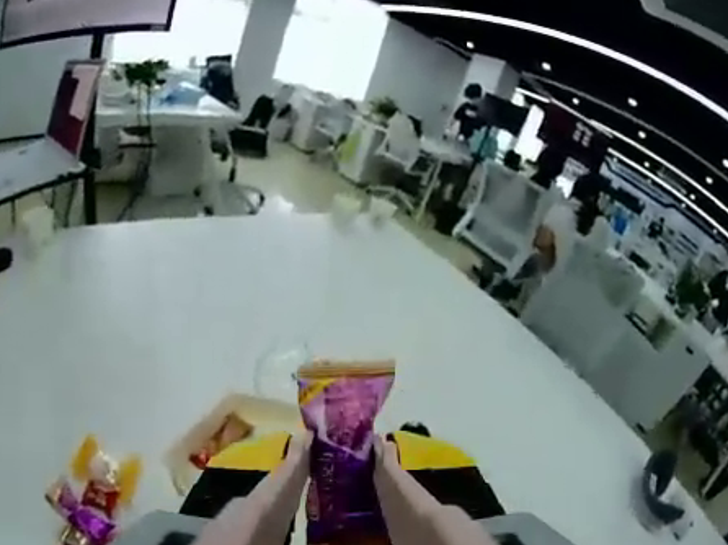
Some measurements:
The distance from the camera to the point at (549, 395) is 602 mm.
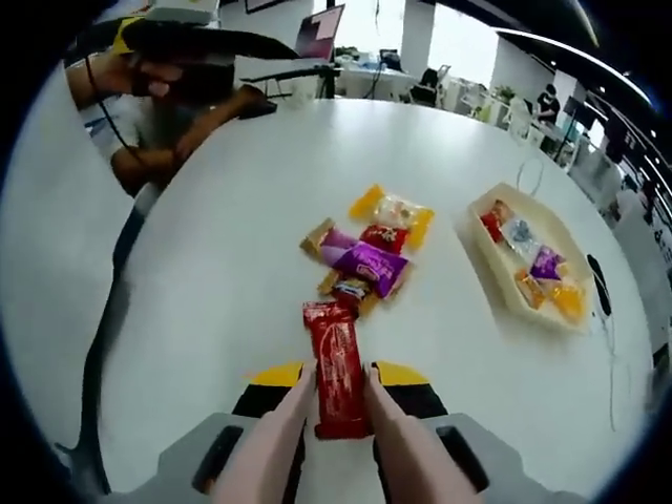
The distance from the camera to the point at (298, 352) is 138 mm.
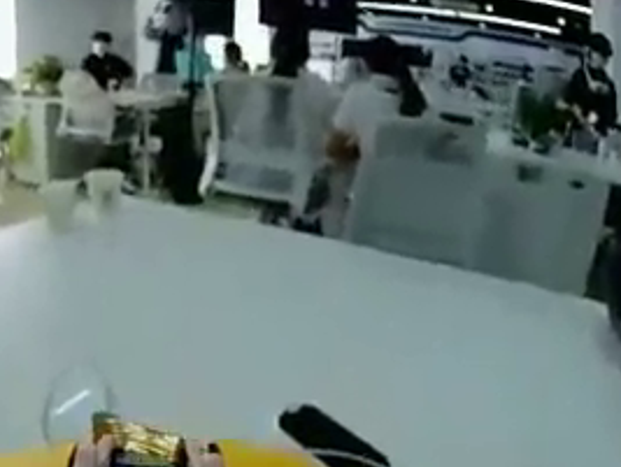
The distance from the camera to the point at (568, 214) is 901 mm.
